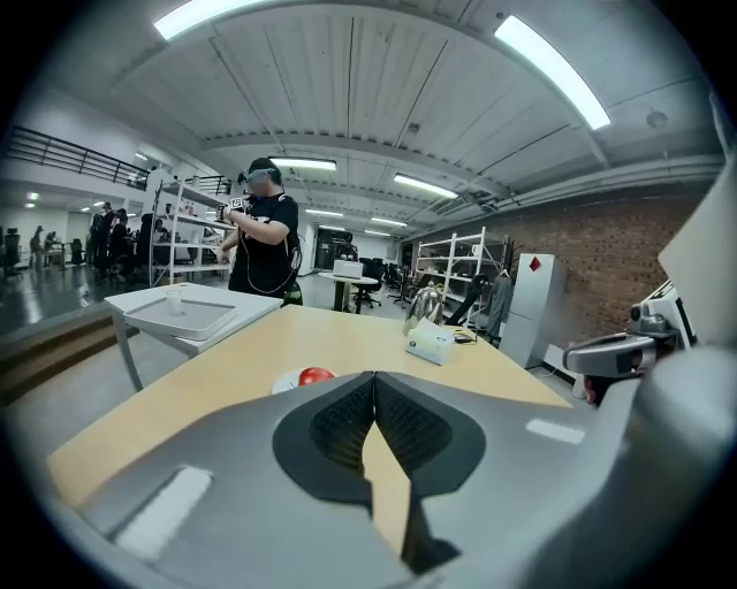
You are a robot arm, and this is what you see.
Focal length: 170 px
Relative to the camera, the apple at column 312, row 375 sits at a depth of 0.26 meters.
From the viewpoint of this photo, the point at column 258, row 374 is 0.32 meters away.
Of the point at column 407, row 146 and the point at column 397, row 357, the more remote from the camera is the point at column 407, row 146.
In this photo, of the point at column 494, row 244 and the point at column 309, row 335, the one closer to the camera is the point at column 309, row 335.
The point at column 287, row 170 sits 3.12 meters from the camera.
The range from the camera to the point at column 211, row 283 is 2.95 meters.
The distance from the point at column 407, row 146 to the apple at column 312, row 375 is 3.01 meters.
